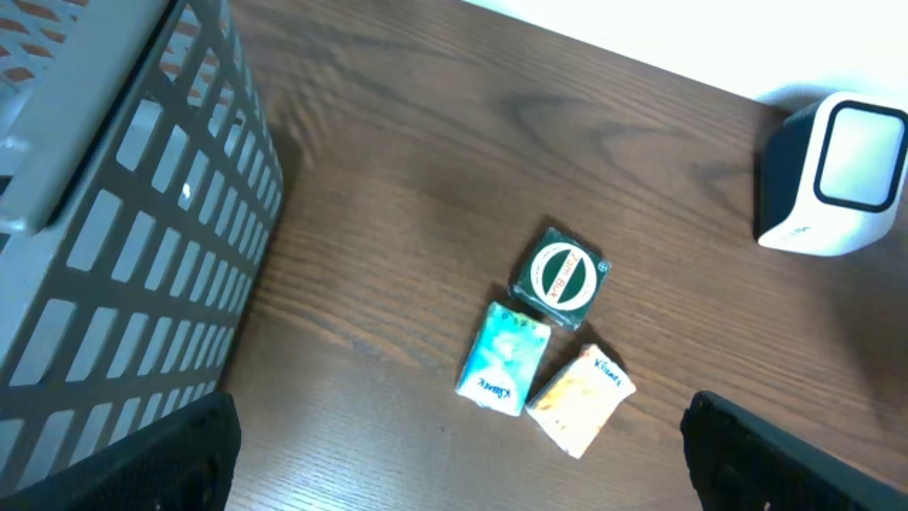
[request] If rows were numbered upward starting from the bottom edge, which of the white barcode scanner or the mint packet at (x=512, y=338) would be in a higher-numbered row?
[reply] The white barcode scanner.
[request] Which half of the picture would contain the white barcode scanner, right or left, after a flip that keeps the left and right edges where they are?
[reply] Right.
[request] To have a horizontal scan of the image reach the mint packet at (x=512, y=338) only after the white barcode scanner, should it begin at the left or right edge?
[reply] Right.
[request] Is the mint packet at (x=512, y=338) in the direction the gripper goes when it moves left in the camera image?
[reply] No.
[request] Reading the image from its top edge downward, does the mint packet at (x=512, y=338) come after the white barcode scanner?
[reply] Yes.
